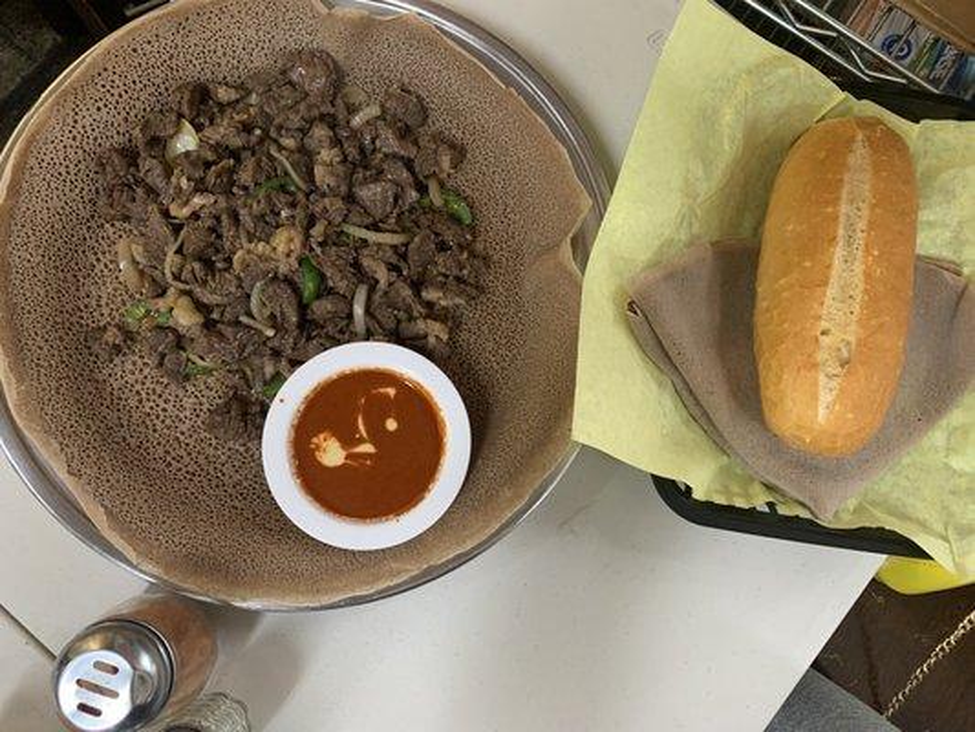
<question>Judging by the image, how wide do you think the white sauce bowl is? Report lengths in centimetres.</question>
<answer>10.0 cm.</answer>
<question>How long would the injera flatbread located at (727, 374) be if I held it up to a ruler? Report lengths in centimetres.</question>
<answer>15.5 cm.</answer>
<question>Width of the crusty bread roll greater than 3 cm? Return a boolean.</question>
<answer>True</answer>
<question>The black serving tray located at (769, 516) and the crusty bread roll located at (836, 286): distance? Report lengths in centimetres.</question>
<answer>14.1 cm.</answer>
<question>I need to know which is larger in reality, the crusty bread roll or the sliced onion located at (375, 235).</question>
<answer>The crusty bread roll.</answer>
<question>Judging by the image, how wide do you think the sliced onion located at (375, 235) is? Report lengths in centimetres.</question>
<answer>0.6 cm.</answer>
